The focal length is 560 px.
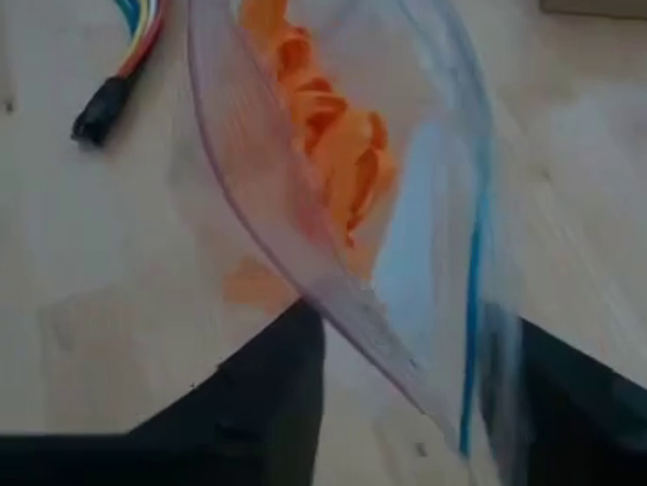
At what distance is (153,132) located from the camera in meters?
0.311

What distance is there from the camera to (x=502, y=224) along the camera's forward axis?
10.75 inches

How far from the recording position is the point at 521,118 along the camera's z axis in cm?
30.2

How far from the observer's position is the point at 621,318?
0.248 meters

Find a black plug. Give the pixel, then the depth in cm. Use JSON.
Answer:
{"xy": [99, 111], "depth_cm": 30.3}

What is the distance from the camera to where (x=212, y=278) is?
0.882ft

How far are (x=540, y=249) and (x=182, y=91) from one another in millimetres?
213

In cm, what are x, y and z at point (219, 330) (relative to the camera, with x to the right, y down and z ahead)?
(-4.7, 3.9, 25.7)

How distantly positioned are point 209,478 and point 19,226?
0.283 metres

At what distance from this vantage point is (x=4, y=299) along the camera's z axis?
27.0 cm

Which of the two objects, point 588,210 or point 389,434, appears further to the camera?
point 588,210

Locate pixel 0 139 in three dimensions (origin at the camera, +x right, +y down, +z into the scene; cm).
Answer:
(-17.9, -5.7, 31.4)

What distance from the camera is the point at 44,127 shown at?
0.316 metres

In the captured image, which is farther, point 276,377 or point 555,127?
point 555,127

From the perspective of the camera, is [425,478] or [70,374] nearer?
[425,478]

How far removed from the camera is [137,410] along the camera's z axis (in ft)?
0.796

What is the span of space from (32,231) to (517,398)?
272mm

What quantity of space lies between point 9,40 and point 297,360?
0.361 meters
